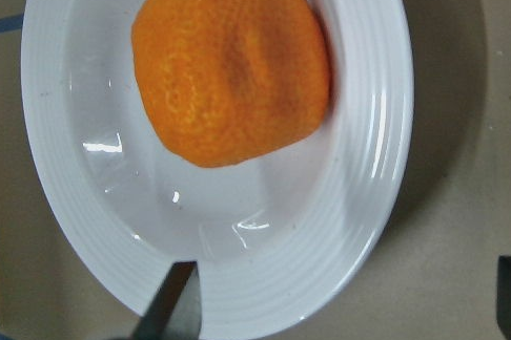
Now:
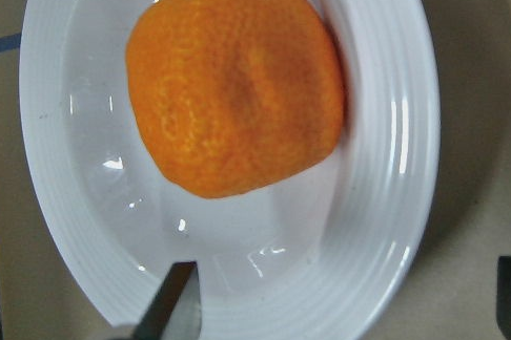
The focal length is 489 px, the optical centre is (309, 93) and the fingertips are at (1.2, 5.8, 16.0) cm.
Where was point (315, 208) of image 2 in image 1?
[301, 179]
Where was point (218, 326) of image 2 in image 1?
[210, 288]
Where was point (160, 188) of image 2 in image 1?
[155, 162]
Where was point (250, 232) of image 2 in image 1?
[241, 201]
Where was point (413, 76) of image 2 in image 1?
[391, 60]
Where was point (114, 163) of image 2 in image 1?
[112, 138]
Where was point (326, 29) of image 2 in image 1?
[315, 16]
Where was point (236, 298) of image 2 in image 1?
[227, 261]
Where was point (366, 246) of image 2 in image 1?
[344, 214]
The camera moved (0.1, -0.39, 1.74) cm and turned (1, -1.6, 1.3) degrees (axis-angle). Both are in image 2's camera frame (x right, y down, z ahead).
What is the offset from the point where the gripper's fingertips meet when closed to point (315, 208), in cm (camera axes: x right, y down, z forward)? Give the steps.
Same point in image 1: (301, 179)
Lens distortion: small
Without the rotation = (301, 179) rotated by (-1, 1.6, -1.3) degrees = (317, 188)
Disparity in y = 188 - 208 = -20 px
Pixels from centre = 188 - 93 = 95 px
Depth = (focal length * move down - pixels from centre * move ahead) / disparity = (489 * (-0.39) - 95 * 1.74) / (-20) = (-190.71 - 165.3) / (-20) = -356.01 / (-20) = 17.8 cm
Right of the camera = (x - centre x) * depth / focal length = (315 - 309) * 17.8 / 489 = 0.2 cm
Down from the camera = (y - centre y) * depth / focal length = (208 - 93) * 17.8 / 489 = 4.2 cm
Offset = (right, down, depth) - fingertips = (0.2, 4.2, 17.8) - (1.2, 5.8, 16.0) = (-1.0, -1.6, 1.8) cm
Between the fingers? no
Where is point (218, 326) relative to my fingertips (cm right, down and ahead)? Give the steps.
Same point in image 1: (210, 288)
Lens distortion: small
Without the rotation = (210, 288) rotated by (-1, 1.6, -1.3) degrees = (228, 299)
Disparity in y = 299 - 326 = -27 px
Pixels from centre = 299 - 93 = 206 px
Depth = (focal length * move down - pixels from centre * move ahead) / disparity = (489 * (-0.39) - 206 * 1.74) / (-27) = (-190.71 - 358.44) / (-27) = -549.15 / (-27) = 20.3 cm
Right of the camera = (x - centre x) * depth / focal length = (218 - 309) * 20.3 / 489 = -3.8 cm
Down from the camera = (y - centre y) * depth / focal length = (326 - 93) * 20.3 / 489 = 9.7 cm
Offset = (right, down, depth) - fingertips = (-3.8, 9.7, 20.3) - (1.2, 5.8, 16.0) = (-5.0, 3.9, 4.3) cm
Between the fingers? no
